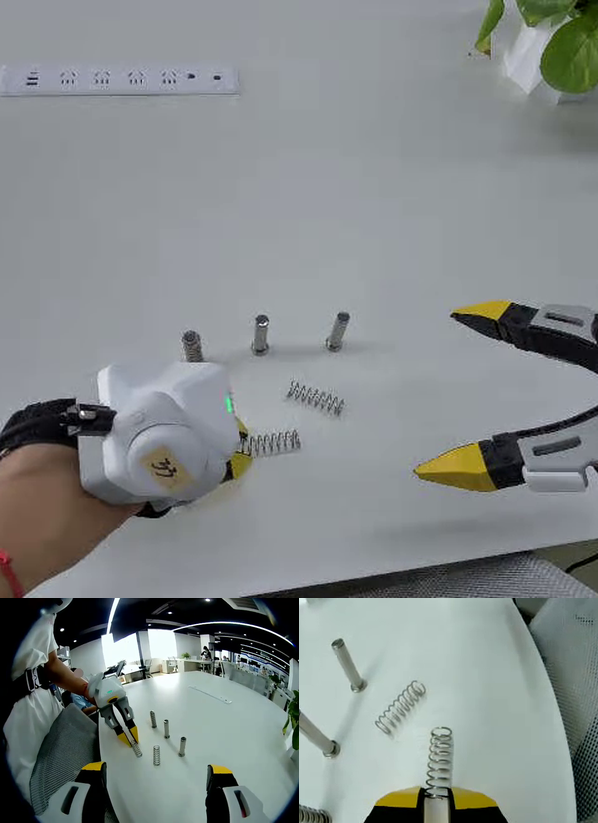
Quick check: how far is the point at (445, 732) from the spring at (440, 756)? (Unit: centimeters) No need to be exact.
2 cm
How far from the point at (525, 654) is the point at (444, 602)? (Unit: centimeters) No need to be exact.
17 cm
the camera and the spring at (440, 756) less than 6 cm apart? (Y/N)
N
